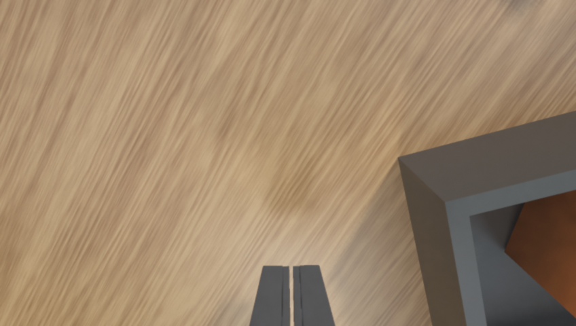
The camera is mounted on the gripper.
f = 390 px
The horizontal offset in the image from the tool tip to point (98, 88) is 2.7 in to the left.
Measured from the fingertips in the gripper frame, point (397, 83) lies 1.5 in to the right, 2.5 in up and 1.3 in forward.
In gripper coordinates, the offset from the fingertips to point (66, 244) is 3.6 in to the left, 0.0 in up and 1.3 in forward.
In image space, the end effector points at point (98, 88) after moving up.
